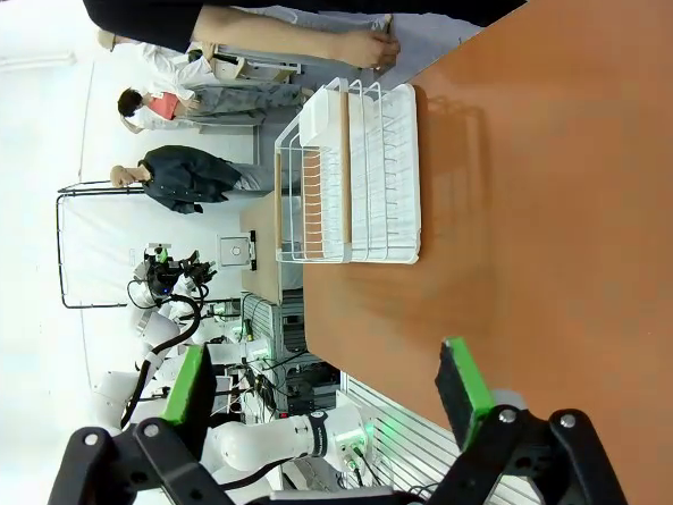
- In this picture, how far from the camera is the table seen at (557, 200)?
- The photo places the table seen at (557, 200) at a depth of 42.7 cm.
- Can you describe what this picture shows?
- A sideways view from a gripper with black and green fingers shows a white dish rack on a brown table, with people and white robot arms in the background.
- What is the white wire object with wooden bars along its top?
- A dish rack
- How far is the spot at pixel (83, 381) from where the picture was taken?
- The camera depth at the spot at pixel (83, 381) is 255.9 cm.
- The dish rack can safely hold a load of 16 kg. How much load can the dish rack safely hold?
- 16 kg
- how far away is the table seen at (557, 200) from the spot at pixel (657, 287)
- As the crow flies, the spot at pixel (657, 287) to the table seen at (557, 200) is 16.1 cm.
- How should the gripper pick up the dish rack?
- Grip it firmly by its wooden handles or sturdy wire frame and keep it level as it lifts.
